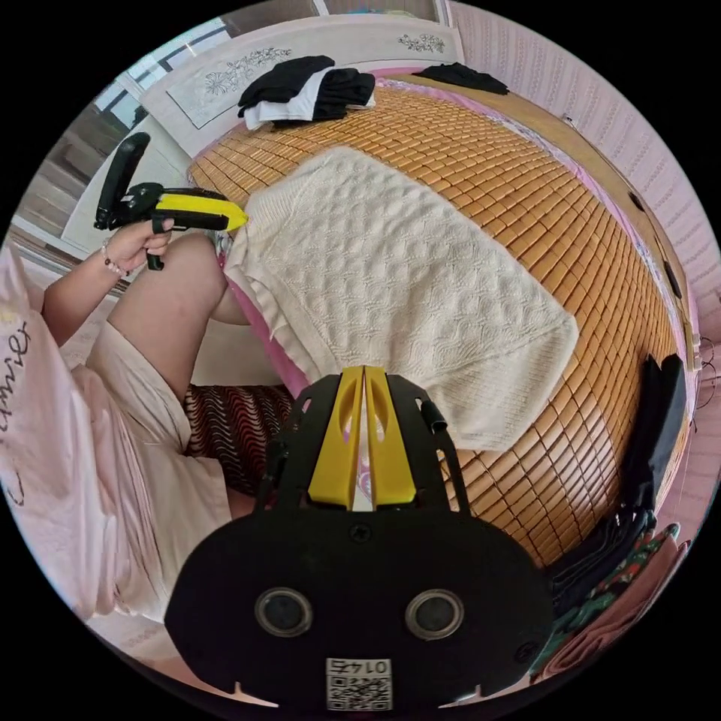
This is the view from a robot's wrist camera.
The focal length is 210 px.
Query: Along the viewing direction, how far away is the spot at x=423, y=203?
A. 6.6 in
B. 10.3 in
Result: B
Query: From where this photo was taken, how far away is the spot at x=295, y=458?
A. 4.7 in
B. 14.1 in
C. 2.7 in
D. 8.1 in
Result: C
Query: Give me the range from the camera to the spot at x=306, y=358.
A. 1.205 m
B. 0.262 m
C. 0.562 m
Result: B
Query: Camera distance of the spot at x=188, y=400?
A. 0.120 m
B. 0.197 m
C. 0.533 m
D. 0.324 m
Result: D
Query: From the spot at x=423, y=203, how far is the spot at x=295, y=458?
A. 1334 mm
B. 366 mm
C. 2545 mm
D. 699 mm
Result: B
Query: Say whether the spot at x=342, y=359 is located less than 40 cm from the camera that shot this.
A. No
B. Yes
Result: B
